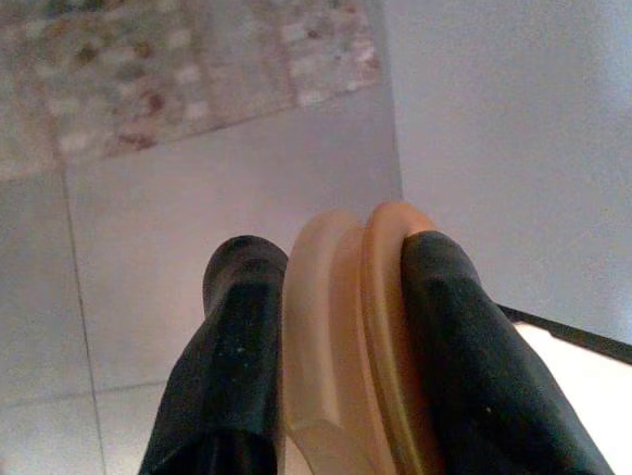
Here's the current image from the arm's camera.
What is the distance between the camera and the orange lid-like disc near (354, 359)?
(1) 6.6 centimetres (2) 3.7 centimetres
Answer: (1)
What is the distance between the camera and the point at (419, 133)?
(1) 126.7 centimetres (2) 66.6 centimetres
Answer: (2)
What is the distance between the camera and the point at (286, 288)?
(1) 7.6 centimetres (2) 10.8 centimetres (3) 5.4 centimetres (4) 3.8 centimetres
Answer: (1)
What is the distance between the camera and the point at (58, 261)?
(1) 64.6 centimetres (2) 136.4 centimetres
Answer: (1)
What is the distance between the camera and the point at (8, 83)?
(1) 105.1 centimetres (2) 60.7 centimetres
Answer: (2)
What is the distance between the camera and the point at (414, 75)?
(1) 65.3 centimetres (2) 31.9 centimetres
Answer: (1)
